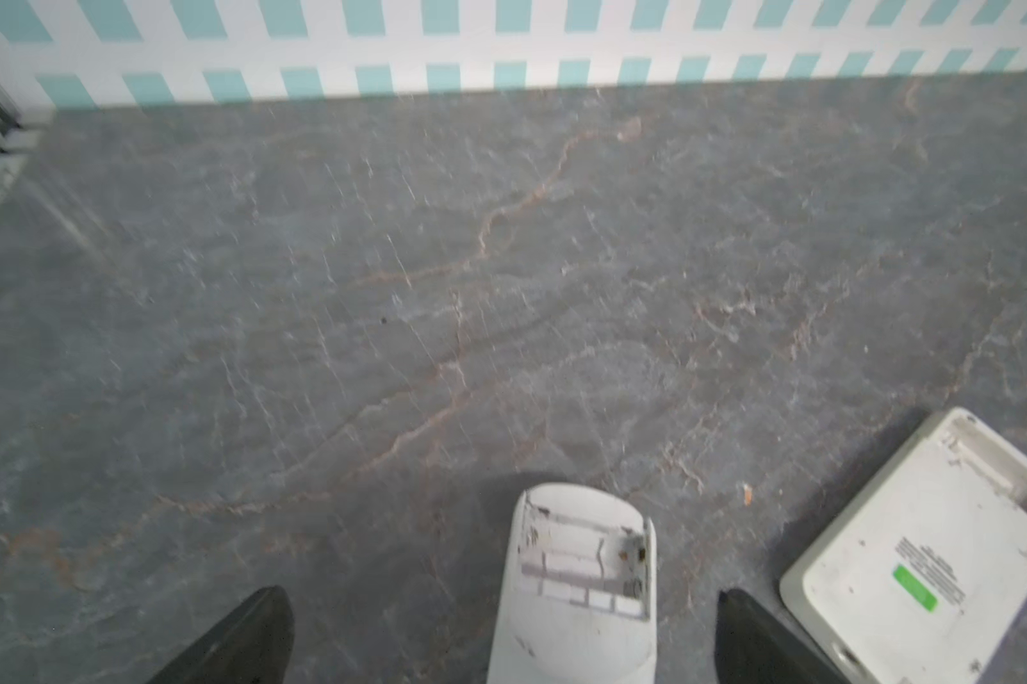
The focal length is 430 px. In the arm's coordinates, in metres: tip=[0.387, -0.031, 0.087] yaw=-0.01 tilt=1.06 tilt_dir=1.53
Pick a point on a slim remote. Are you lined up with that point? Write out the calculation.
Slim remote: pixel (574, 599)
Going straight down, the gripper lands at: (483, 645)
Error right in the image ≈ 0.032 m
Error up in the image ≈ 0.011 m
Image right, in the arm's axes = (cos(yaw), sin(yaw)) = (cos(-0.01), sin(-0.01)) = (1.000, -0.010)
Image up, in the arm's axes = (-sin(yaw), cos(yaw)) = (0.010, 1.000)
Move = error right × image right + error up × image up = 0.032 × (1.000, -0.010) + 0.011 × (0.010, 1.000) = (0.032, 0.011) m
Goal = tip + move = (0.387, -0.031) + (0.032, 0.011) = (0.419, -0.020) m
Length of the move = √(0.032² + 0.011²) = 0.034 m
Lined up (within 0.02 m)? 0.034 ≥ 0.02, so no
